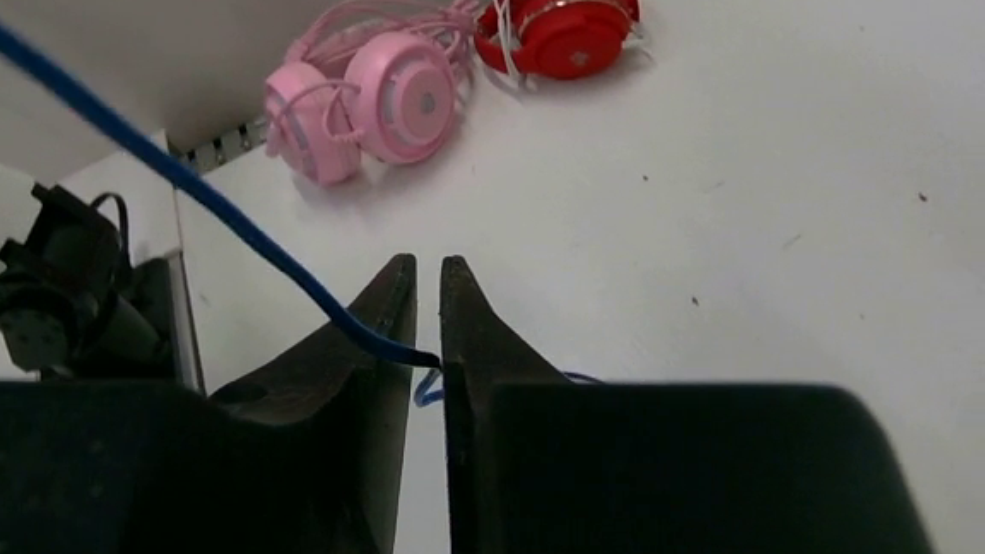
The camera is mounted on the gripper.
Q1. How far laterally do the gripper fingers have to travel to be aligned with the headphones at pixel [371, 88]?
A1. 56 millimetres left

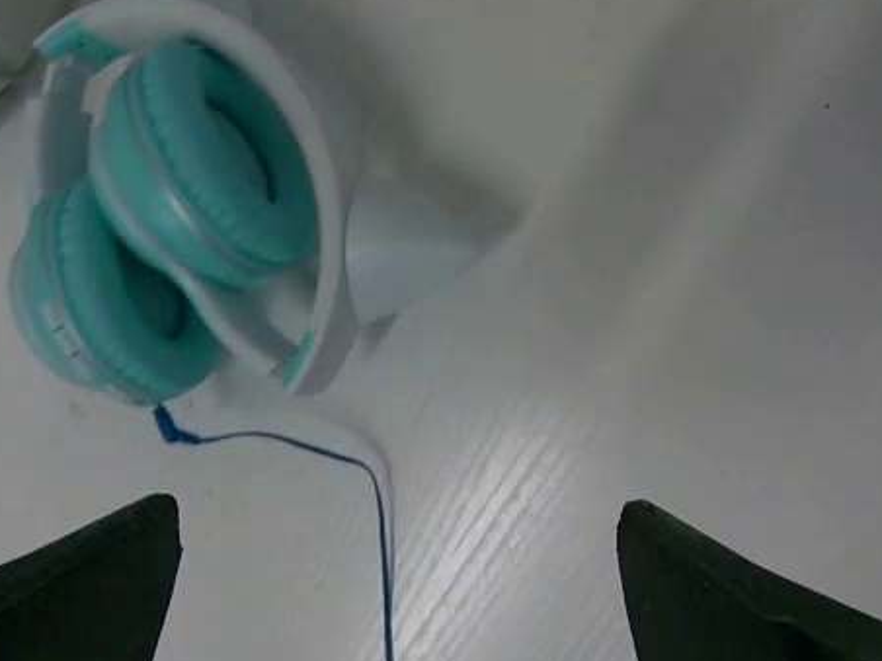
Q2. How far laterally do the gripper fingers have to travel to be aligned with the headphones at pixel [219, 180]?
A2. 61 millimetres left

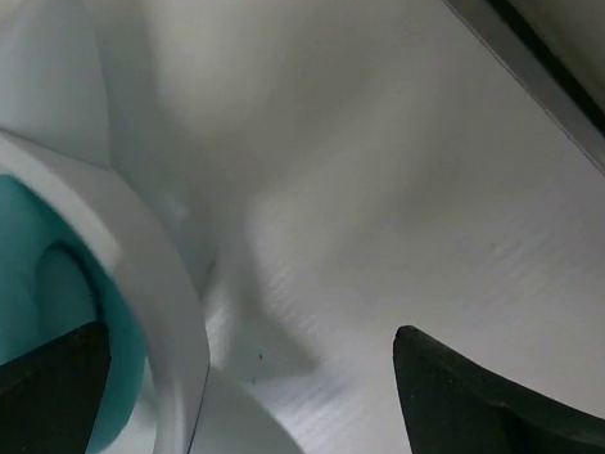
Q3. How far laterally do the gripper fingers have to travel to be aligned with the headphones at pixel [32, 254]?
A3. 57 millimetres left

